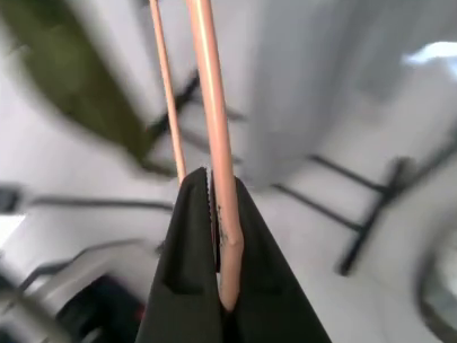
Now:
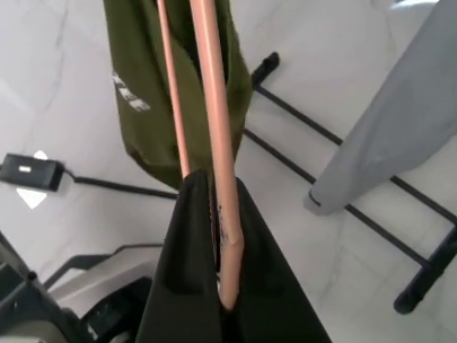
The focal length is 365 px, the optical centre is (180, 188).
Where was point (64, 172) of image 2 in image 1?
[21, 197]
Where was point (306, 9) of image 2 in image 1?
[227, 23]
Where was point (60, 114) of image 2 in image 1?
[11, 141]
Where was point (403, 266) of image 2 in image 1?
[335, 233]
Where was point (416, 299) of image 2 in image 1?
[353, 260]
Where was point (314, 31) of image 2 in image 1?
[236, 41]
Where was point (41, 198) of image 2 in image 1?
[0, 222]
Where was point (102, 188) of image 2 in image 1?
[59, 205]
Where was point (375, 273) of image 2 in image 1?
[316, 245]
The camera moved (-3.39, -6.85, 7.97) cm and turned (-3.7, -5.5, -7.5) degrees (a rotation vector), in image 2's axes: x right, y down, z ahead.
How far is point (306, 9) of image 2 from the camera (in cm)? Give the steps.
Same point in image 1: (227, 23)
Lens distortion: small
With the camera's turn undone = (227, 23) rotated by (3.7, 5.5, 7.5) degrees = (289, 0)
Parallax in x = 289 - 306 = -17 px
Pixels from centre = 289 - 180 = 109 px
Depth = (focal length * move right - pixels from centre * move ahead) / parallax = (365 * (-3.39) - 109 * 7.97) / (-17) = (-1237.35 - 868.73) / (-17) = -2106.08 / (-17) = 123.9 cm
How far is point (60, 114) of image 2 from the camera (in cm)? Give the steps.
Same point in image 1: (11, 141)
Lens distortion: small
With the camera's turn undone = (11, 141) rotated by (3.7, 5.5, 7.5) degrees = (59, 100)
Parallax in y = 100 - 114 = -14 px
Pixels from centre = 100 - 188 = -88 px
Depth = (focal length * move down - pixels from centre * move ahead) / parallax = (365 * (-6.85) - (-88) * 7.97) / (-14) = (-2500.25 - (-701.36)) / (-14) = -1798.89 / (-14) = 128.5 cm
